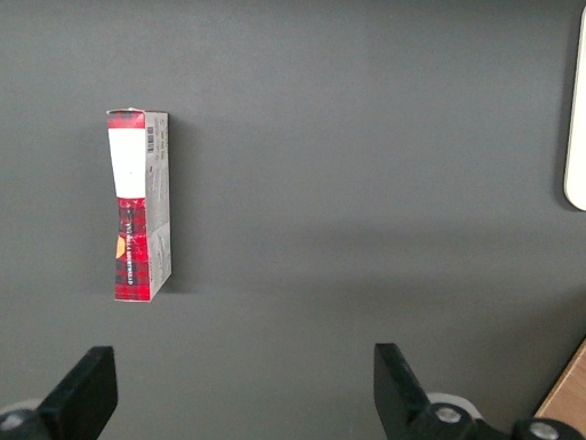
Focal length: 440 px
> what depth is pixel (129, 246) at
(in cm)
45.9 cm, roughly.
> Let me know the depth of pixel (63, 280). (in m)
Somewhere near 0.560 m.
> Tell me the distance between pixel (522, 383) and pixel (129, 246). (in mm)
~546 mm
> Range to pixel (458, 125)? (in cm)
I'd estimate 54.0 cm.
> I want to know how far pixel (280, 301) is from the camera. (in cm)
Estimated at 58.0 cm.
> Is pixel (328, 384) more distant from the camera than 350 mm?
Yes
